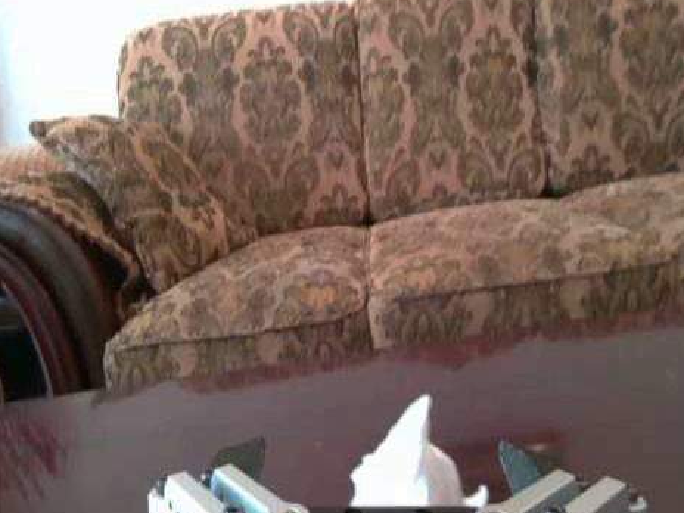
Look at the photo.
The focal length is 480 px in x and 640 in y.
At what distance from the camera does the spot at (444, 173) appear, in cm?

The camera is 136.8 centimeters from the spot at (444, 173).

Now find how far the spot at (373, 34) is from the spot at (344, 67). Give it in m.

I'd say 0.110 meters.

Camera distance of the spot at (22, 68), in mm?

1753 millimeters.

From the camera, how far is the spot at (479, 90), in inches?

54.0 inches, roughly.

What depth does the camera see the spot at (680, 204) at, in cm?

Close to 99.2 centimeters.

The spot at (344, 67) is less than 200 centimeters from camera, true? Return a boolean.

True

